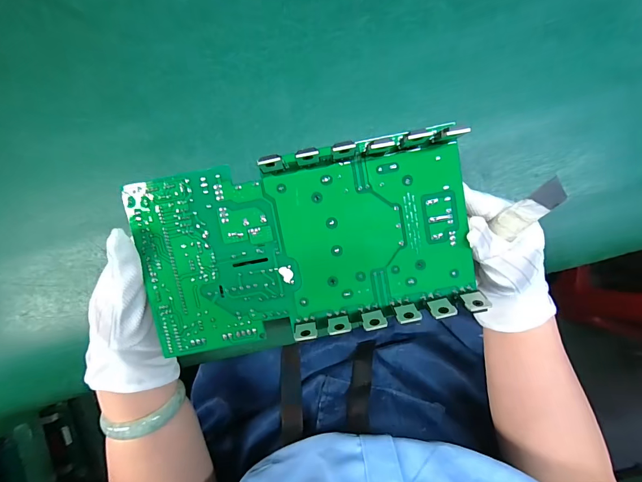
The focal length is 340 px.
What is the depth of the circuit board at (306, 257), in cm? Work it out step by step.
Endpoints: (143, 276), (466, 217)
Real size: about 22.7 cm
Size in pixels = sqrt((466 - 143)^2 + (276 - 217)^2) = 328 px
Depth = focal length * real size / size in pixels = 340 * 22.7 / 328 = 23.5 cm
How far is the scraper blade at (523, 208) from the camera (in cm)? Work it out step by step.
Endpoints: (494, 233), (561, 183)
Real size: about 5.7 cm
Size in pixels = sqrt((561 - 494)^2 + (233 - 183)^2) = 84 px
Depth = focal length * real size / size in pixels = 340 * 5.7 / 84 = 23.1 cm
